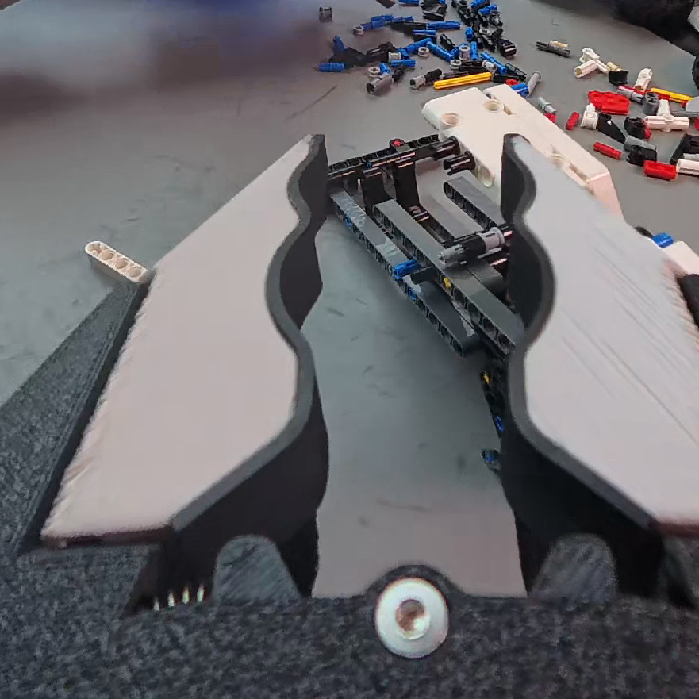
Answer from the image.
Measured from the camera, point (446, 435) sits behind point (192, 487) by 16 cm.
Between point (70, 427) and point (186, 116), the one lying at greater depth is point (186, 116).
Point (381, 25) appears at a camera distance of 41 cm.
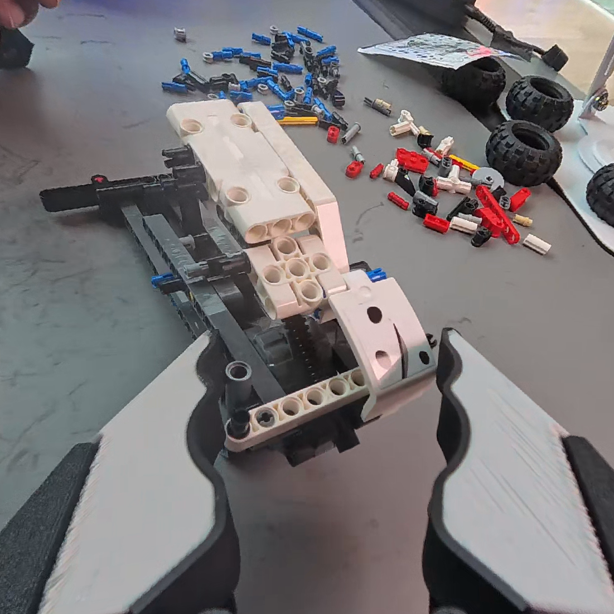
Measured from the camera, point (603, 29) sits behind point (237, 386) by 317 cm.
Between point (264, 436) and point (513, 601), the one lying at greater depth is point (264, 436).
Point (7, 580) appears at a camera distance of 6 cm.
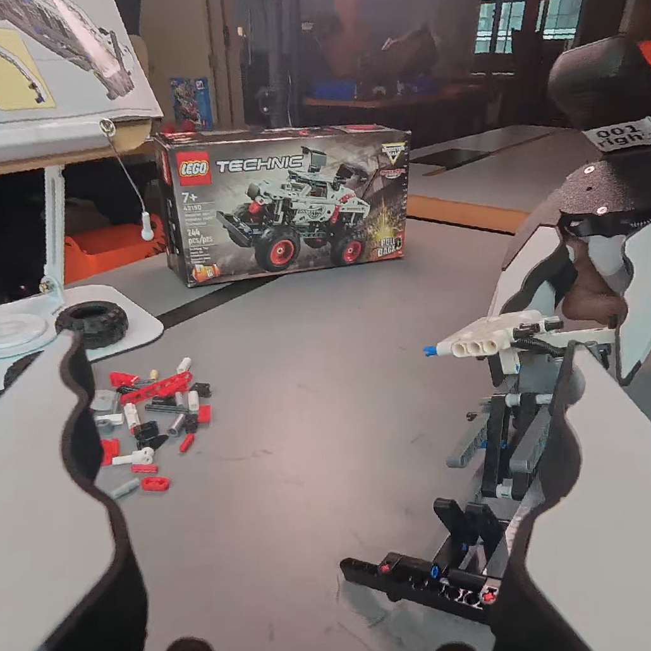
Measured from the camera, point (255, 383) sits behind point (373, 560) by 15 cm.
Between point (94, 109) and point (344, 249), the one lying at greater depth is point (344, 249).
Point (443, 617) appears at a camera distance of 21 cm.
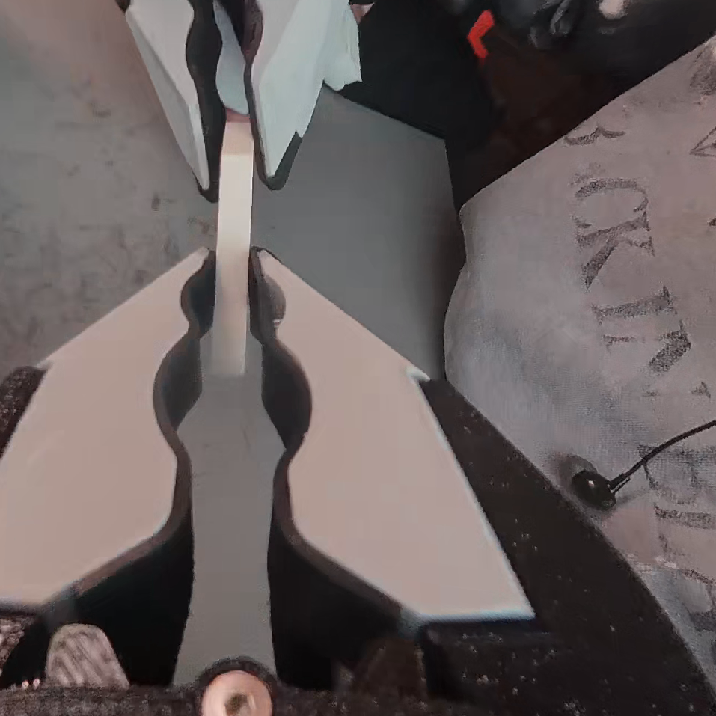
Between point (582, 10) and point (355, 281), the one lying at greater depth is point (582, 10).
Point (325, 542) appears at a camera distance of 7 cm.
